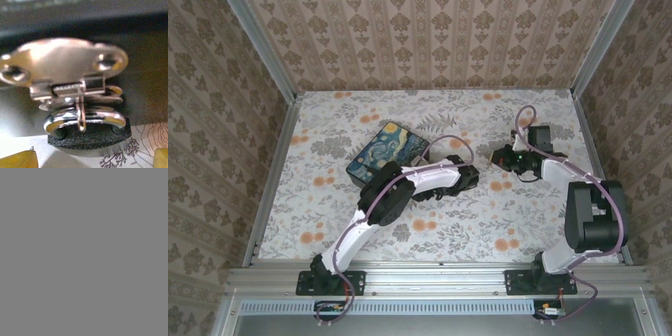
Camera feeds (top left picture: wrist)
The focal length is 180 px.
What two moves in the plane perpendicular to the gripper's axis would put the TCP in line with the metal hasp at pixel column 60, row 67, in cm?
1.0 cm to the left, 5.6 cm up
